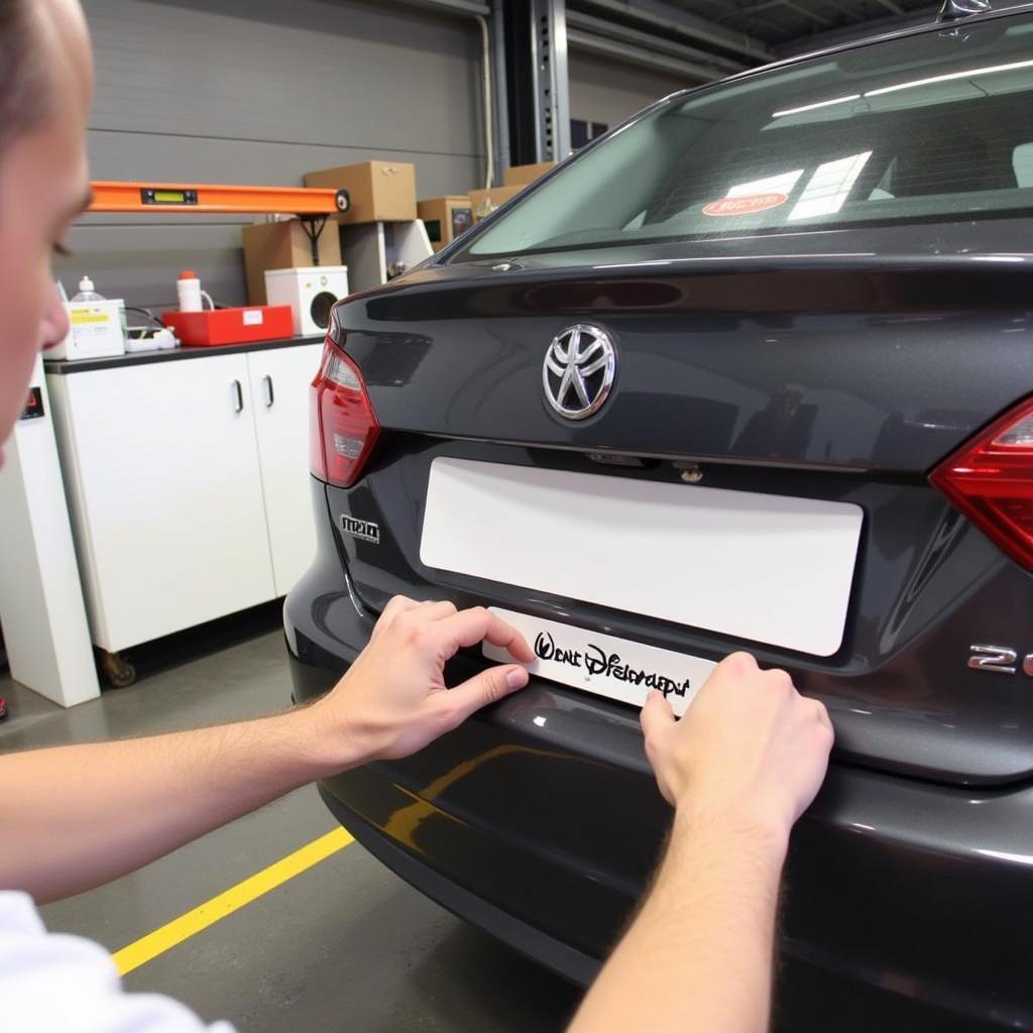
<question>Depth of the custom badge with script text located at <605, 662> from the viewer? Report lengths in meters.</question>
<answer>Looks like 1.69 m.</answer>
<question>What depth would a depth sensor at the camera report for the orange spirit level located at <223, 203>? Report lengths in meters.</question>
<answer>It's 3.52 m away.</answer>
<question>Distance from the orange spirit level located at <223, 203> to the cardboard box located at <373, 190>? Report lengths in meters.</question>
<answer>~0.68 m</answer>
